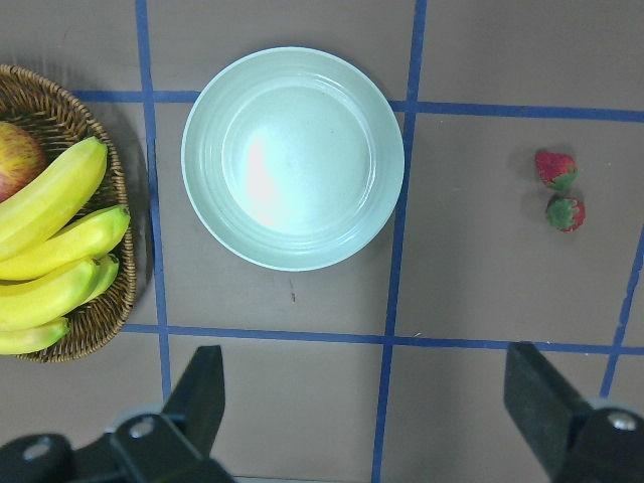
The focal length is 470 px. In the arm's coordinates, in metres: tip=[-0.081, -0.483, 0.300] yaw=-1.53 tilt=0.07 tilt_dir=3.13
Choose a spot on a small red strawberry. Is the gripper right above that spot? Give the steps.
Small red strawberry: at (557, 166)
Where the gripper would land: (350, 195)
Offset right in the image ≈ 0.181 m
Offset up in the image ≈ 0.026 m
Image right, in the arm's axes = (cos(yaw), sin(yaw)) = (cos(-1.53), sin(-1.53)) = (0.041, -0.999)
Image up, in the arm's axes = (-sin(yaw), cos(yaw)) = (0.999, 0.041)
Move = offset right · image right + offset up · image up = 0.181 · (0.041, -0.999) + 0.026 · (0.999, 0.041) = (0.033, -0.180) m
New position = tip + move = (-0.081, -0.483) + (0.033, -0.180) = (-0.048, -0.663) m
Length of the move = √(0.033² + (-0.180)²) = 0.183 m
Lined up (within 0.02 m)? 0.183 ≥ 0.02, so no
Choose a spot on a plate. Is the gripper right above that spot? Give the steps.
Plate: at (294, 158)
Where the gripper would land: (350, 195)
Offset right in the image ≈ -0.051 m
Offset up in the image ≈ 0.035 m
Image right, in the arm's axes = (cos(yaw), sin(yaw)) = (cos(-1.53), sin(-1.53)) = (0.041, -0.999)
Image up, in the arm's axes = (-sin(yaw), cos(yaw)) = (0.999, 0.041)
Move = offset right · image right + offset up · image up = -0.051 · (0.041, -0.999) + 0.035 · (0.999, 0.041) = (0.033, 0.052) m
New position = tip + move = (-0.081, -0.483) + (0.033, 0.052) = (-0.048, -0.431) m
Length of the move = √(0.033² + 0.052²) = 0.062 m
Lined up (within 0.02 m)? 0.062 ≥ 0.02, so no
